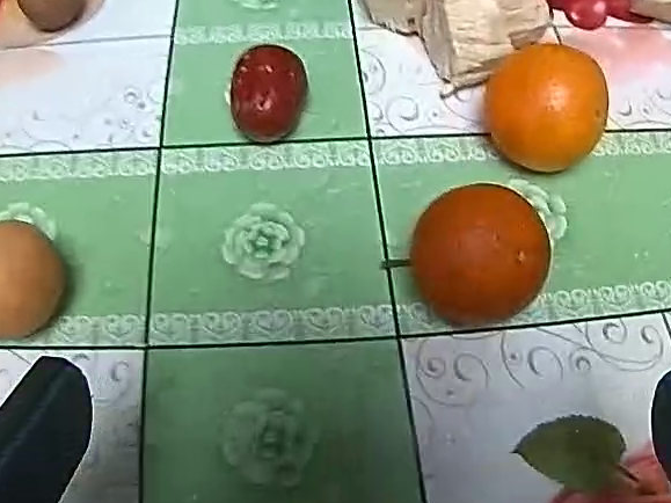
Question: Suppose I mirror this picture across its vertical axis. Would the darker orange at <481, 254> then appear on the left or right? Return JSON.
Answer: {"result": "left"}

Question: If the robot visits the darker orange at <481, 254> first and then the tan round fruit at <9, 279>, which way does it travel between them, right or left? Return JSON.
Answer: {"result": "left"}

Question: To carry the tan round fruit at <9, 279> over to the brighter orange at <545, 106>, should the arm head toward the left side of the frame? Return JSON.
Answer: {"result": "no"}

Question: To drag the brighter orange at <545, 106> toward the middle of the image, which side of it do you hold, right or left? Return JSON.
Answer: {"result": "left"}

